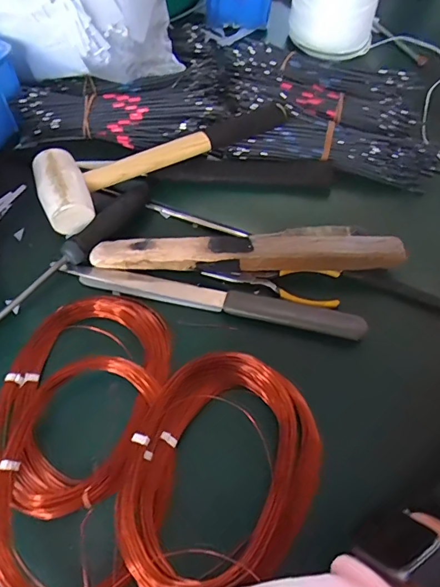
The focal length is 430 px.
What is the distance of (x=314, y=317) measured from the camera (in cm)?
36.3

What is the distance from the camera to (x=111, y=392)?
0.352m

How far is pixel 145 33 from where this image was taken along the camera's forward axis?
0.446 meters

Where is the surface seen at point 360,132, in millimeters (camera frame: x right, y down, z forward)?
(148, -170, 454)

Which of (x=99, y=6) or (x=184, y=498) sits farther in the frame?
(x=99, y=6)

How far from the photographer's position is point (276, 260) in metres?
0.376

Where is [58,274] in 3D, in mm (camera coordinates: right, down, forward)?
(-147, -17, 391)

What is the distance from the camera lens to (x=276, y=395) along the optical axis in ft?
1.060

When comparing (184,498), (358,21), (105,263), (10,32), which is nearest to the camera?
(184,498)

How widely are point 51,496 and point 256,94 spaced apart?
1.446 feet

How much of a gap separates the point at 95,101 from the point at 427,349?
16.06 inches

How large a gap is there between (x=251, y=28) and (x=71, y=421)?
58.4cm

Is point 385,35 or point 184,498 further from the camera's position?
point 385,35

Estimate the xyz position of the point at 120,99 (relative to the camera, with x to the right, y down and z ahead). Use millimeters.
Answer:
(-105, -205, 455)

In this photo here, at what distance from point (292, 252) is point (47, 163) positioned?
0.795 ft

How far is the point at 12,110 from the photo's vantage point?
456mm

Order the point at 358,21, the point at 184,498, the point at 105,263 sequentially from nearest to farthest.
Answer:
the point at 184,498, the point at 105,263, the point at 358,21

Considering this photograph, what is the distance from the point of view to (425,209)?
446mm

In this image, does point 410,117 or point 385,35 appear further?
point 385,35

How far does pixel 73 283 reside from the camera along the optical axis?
388 millimetres

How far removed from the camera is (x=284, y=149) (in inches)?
17.92

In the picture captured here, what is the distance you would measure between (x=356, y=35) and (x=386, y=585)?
2.063ft
